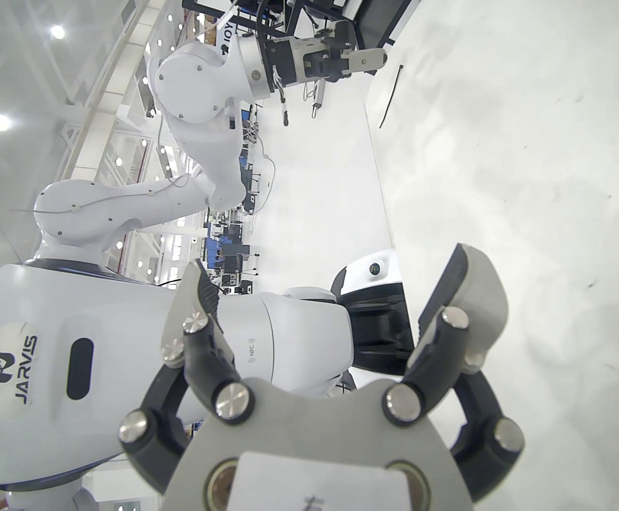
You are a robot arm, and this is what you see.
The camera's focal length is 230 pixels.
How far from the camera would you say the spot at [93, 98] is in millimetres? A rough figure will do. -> From where the picture was taken, the spot at [93, 98] is about 3539 mm away.
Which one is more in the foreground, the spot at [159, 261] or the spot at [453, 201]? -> Measured from the camera, the closer of the spot at [159, 261] and the spot at [453, 201] is the spot at [453, 201].
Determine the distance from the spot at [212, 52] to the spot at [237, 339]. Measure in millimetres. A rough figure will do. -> As the crow flies, the spot at [212, 52] to the spot at [237, 339] is 412 mm.
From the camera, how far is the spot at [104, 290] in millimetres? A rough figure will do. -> As far as I can tell, the spot at [104, 290] is 311 mm from the camera.
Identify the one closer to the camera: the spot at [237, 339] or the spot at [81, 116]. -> Of the spot at [237, 339] and the spot at [81, 116], the shallower in depth is the spot at [237, 339].
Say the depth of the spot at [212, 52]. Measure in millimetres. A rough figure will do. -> The spot at [212, 52] has a depth from the camera of 267 mm.
